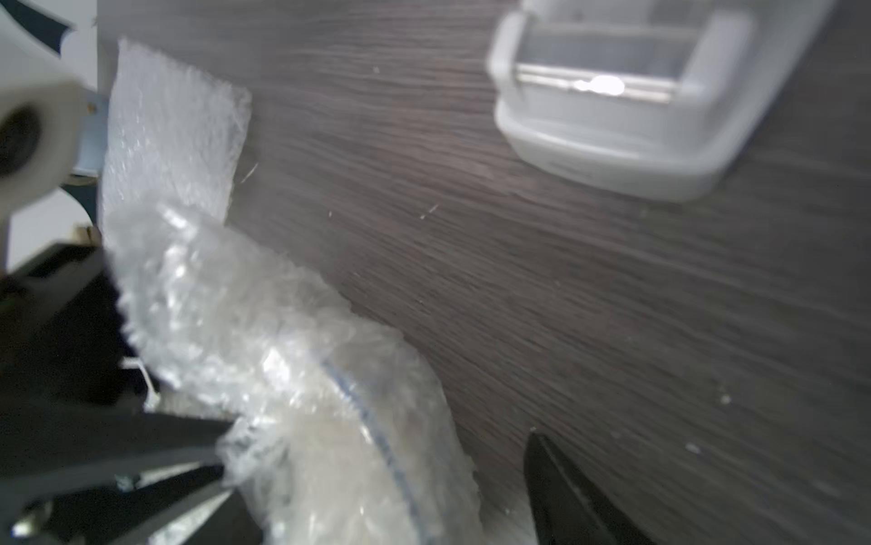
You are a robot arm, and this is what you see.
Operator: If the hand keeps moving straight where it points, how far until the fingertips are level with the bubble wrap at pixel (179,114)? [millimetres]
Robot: 192 mm
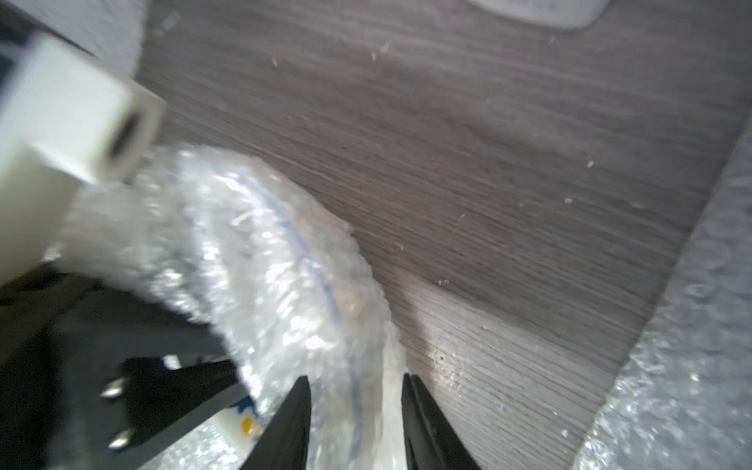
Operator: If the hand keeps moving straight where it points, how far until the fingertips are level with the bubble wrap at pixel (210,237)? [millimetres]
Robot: 18 mm
